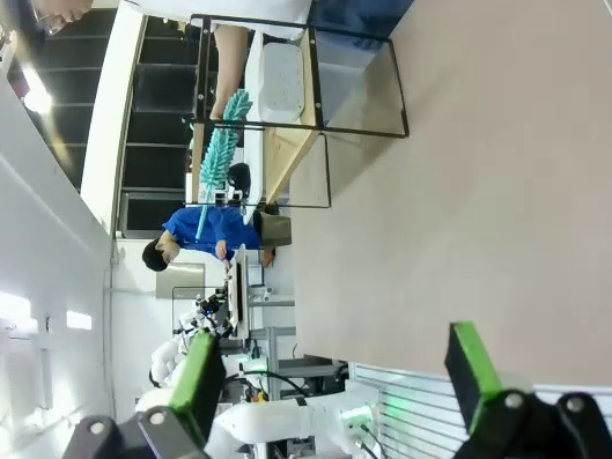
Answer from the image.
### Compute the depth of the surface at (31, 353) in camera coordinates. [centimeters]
270.0

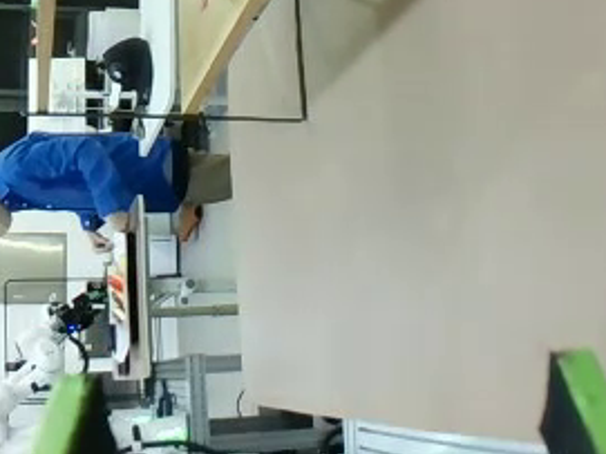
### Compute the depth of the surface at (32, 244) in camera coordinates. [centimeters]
520.2

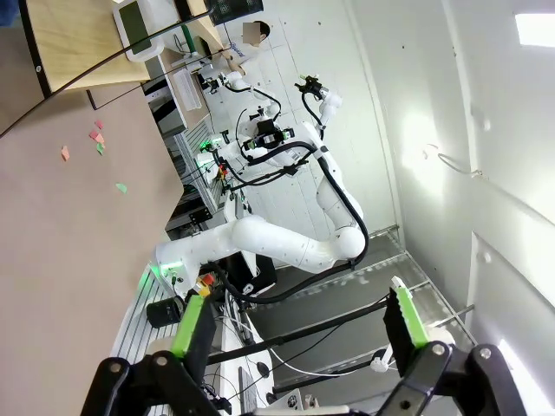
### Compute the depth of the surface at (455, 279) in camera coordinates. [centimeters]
298.6

